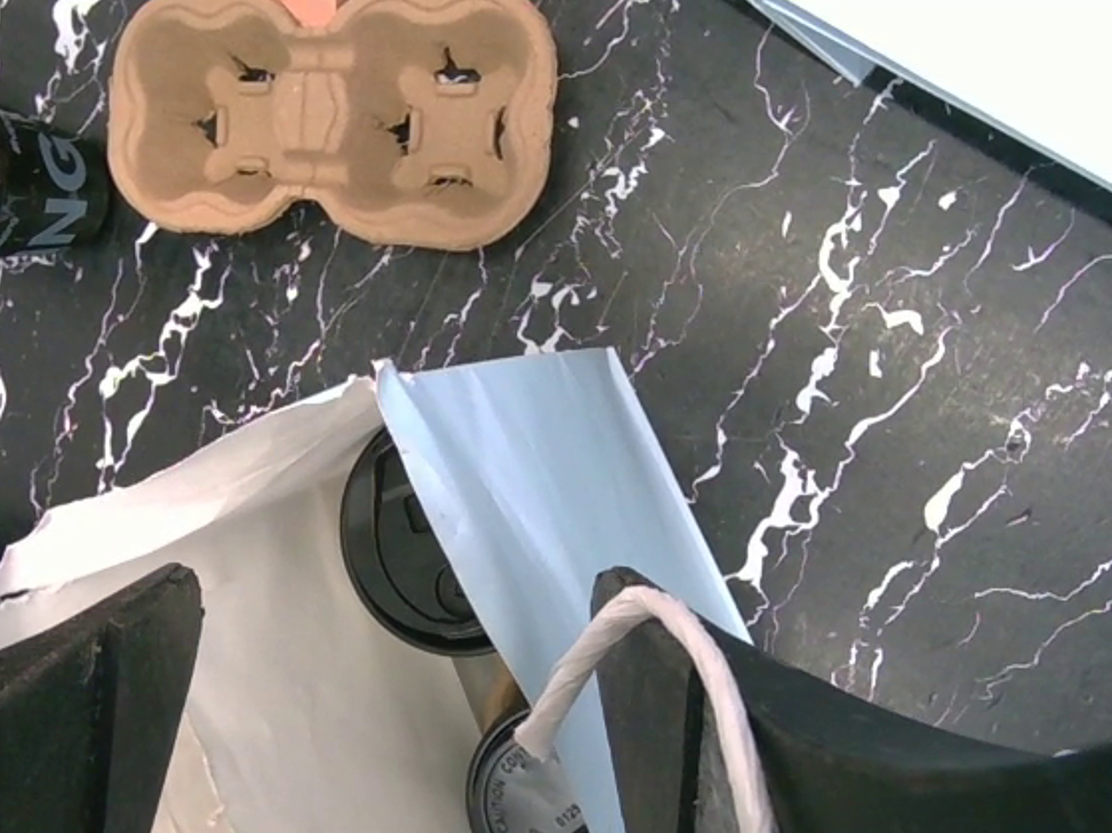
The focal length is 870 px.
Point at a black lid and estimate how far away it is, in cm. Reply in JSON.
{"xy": [400, 571], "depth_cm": 29.5}
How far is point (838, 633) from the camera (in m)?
0.382
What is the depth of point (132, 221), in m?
0.474
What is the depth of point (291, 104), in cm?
37.6
